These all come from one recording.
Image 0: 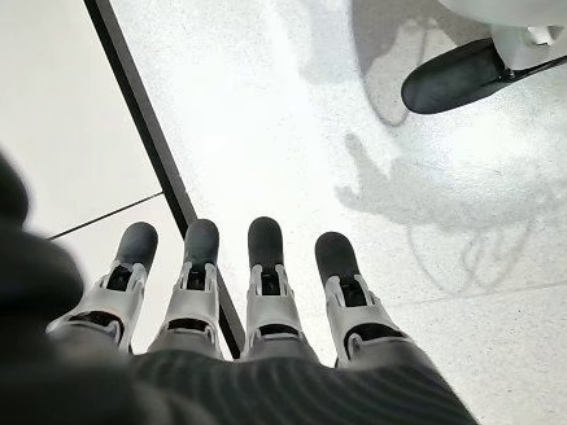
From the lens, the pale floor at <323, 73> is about 0.615 metres away.
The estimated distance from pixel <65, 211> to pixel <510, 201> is 0.572 metres.
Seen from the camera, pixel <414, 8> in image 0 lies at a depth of 0.576 metres.
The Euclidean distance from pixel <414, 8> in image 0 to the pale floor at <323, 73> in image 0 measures 0.131 metres.
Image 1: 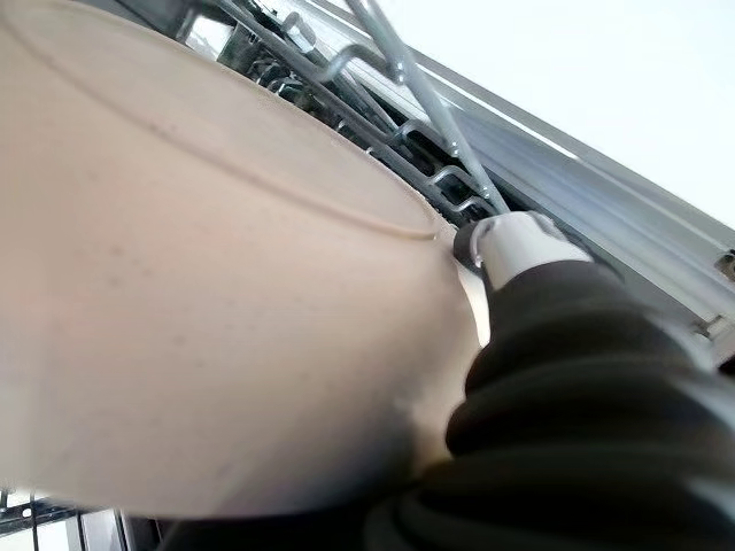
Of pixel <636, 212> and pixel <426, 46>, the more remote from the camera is pixel <426, 46>.
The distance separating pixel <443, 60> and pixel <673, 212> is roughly 0.158 metres.
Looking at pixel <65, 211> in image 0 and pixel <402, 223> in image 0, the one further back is pixel <402, 223> in image 0.
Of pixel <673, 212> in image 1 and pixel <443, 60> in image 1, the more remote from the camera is pixel <443, 60> in image 1.
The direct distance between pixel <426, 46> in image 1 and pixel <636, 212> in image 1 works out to 0.166 metres.
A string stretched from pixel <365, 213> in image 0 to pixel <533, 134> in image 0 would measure 0.217 metres.
